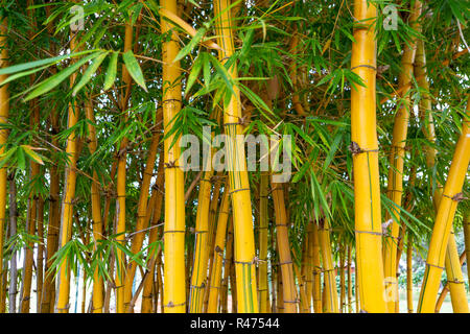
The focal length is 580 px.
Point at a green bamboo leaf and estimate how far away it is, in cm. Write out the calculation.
Position in the image: (59, 77)
Edges: (24, 99), (100, 51)
Apparent size = sqrt((100 - 24)**2 + (99 - 51)**2) = 90 px
Actual size ~ 20.7 cm
Depth = focal length * actual size / apparent size = 580 * 20.7 / 90 = 133.4 cm
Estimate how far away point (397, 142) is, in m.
1.959
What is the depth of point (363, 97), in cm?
162.7
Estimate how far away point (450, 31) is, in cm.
203.3
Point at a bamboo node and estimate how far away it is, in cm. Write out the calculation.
Position in the image: (359, 149)
Edges: (348, 147), (377, 151)
Apparent size = sqrt((377 - 348)**2 + (151 - 147)**2) = 29 px
Actual size ~ 8.3 cm
Depth = focal length * actual size / apparent size = 580 * 8.3 / 29 = 166.0 cm
